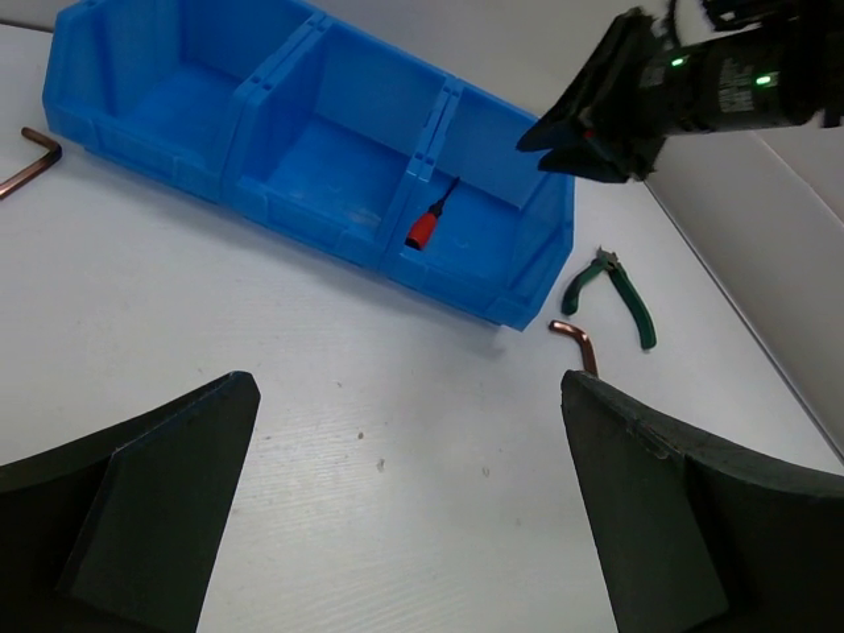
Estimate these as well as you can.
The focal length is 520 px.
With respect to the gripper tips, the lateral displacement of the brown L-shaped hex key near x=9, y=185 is 332 mm to the left.
